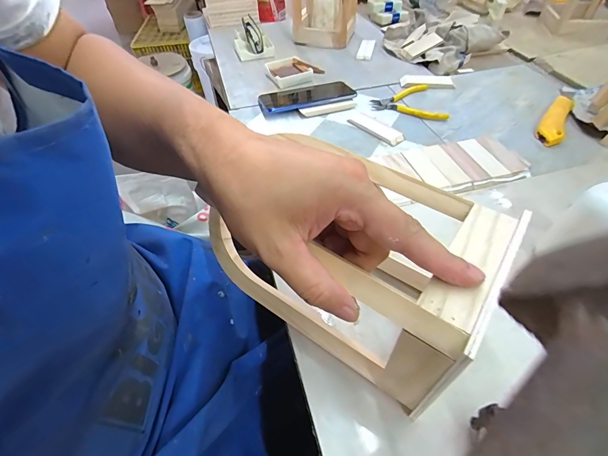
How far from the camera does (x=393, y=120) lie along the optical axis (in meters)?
0.552

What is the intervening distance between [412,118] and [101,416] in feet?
1.801

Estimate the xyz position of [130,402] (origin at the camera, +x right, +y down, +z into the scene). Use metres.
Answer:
(-0.144, 0.145, 0.273)

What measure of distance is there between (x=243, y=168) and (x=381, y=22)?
0.830 metres

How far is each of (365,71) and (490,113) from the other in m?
0.250

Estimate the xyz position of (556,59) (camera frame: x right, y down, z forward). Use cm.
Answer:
(52.1, -34.7, 67.8)

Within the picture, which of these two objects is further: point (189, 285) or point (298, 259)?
point (189, 285)

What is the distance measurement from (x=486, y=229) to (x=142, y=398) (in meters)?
0.307

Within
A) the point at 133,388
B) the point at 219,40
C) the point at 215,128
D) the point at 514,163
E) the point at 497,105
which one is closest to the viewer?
the point at 215,128

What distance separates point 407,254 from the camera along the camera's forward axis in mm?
183

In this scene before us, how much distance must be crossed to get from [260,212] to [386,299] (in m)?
0.086

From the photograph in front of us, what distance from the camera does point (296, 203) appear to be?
0.585 feet

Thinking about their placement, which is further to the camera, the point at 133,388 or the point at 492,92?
the point at 492,92

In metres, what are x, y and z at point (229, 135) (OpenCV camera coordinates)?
(-0.045, -0.056, 0.199)

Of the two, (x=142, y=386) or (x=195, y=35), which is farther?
(x=195, y=35)

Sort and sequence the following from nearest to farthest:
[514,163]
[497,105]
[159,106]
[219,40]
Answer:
[159,106] < [514,163] < [497,105] < [219,40]

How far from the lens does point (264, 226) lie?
18.2cm

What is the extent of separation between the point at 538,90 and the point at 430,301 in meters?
0.621

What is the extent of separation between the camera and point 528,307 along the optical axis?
10.4cm

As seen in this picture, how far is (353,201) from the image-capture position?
0.172m

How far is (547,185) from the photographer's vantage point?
414 mm

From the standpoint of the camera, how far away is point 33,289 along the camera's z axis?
0.150 meters

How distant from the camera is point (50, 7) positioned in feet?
0.829
